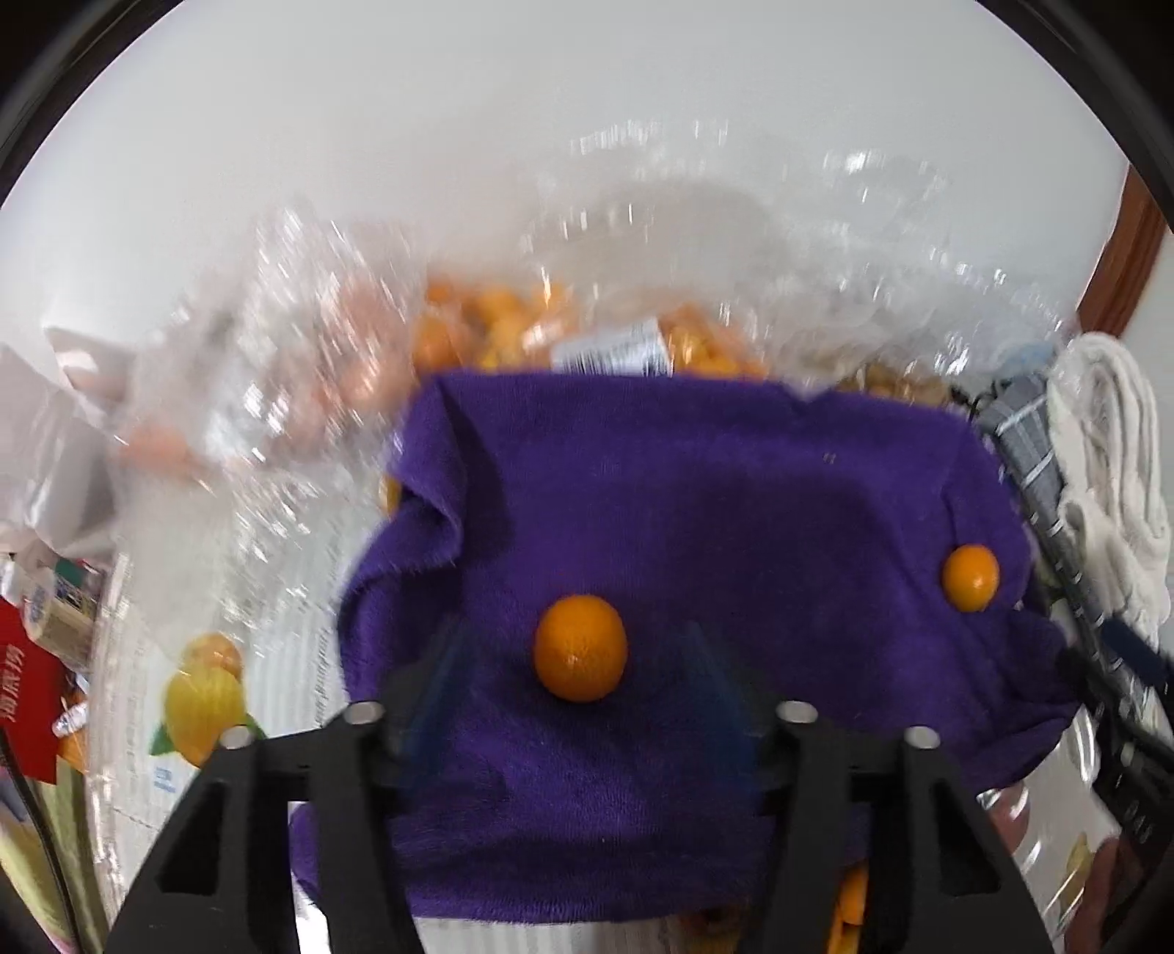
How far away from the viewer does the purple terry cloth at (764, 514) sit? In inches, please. 7.9 in
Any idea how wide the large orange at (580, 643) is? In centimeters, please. 3.1 cm
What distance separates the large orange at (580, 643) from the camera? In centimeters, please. 13.9 cm
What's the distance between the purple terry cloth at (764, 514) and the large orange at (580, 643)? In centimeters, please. 11.3 cm
